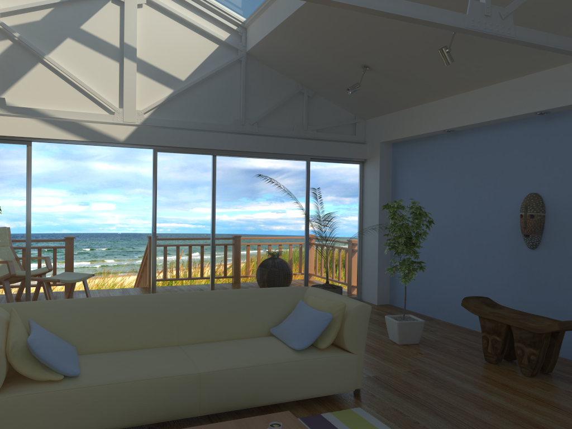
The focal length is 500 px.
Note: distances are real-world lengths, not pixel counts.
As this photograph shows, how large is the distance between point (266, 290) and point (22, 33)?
3902 mm

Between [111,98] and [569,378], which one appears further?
[111,98]

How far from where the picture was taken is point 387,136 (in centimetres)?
652

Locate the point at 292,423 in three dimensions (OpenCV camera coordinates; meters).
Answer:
(0.04, 1.05, 2.50)

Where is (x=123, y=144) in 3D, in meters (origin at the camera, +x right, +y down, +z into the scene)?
(-1.85, -0.80, 5.65)

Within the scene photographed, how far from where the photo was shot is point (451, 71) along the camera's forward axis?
4962 millimetres

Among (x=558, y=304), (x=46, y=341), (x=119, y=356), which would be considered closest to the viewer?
(x=46, y=341)

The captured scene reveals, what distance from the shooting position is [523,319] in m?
3.94

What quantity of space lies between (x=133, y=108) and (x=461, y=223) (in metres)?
3.95

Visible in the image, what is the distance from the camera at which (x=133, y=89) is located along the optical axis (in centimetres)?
568

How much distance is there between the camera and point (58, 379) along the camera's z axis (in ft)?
8.59

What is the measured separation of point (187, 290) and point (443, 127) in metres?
3.55

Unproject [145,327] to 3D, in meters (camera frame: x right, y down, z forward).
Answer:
(-0.96, 0.77, 3.39)

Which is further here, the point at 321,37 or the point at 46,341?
the point at 321,37

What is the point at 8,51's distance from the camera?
5221mm

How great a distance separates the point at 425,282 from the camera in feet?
20.1

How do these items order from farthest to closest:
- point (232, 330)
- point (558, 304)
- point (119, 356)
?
point (558, 304)
point (232, 330)
point (119, 356)

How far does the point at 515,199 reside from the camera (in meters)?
4.90

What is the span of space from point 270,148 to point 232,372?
12.5ft

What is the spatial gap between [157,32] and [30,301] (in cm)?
375

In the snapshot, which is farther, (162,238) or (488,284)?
(162,238)

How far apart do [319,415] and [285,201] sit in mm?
3748

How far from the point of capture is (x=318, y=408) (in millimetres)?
3211
